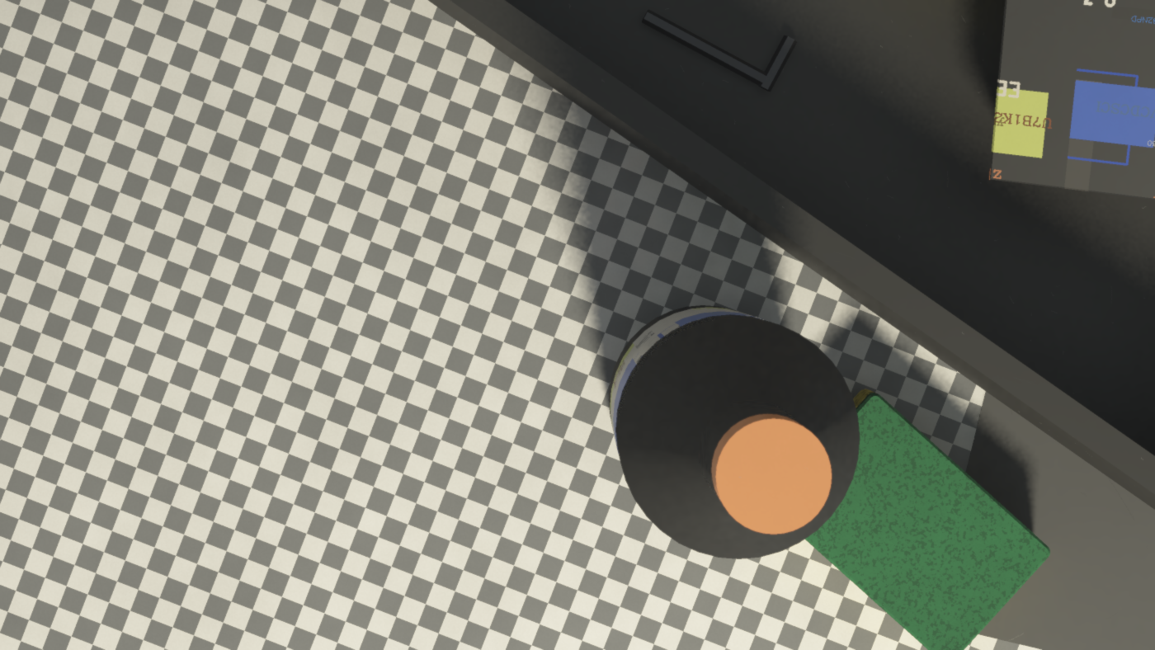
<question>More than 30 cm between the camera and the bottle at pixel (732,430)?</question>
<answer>yes</answer>
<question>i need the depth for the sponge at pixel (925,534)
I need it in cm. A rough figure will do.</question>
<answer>81 cm</answer>
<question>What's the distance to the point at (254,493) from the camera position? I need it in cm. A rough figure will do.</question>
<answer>84 cm</answer>
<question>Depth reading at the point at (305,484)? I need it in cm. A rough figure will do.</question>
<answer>84 cm</answer>
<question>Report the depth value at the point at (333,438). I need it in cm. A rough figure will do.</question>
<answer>84 cm</answer>
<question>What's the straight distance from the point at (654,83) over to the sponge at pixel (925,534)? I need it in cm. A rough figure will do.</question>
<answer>21 cm</answer>
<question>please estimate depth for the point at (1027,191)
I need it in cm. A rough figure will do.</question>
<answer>84 cm</answer>
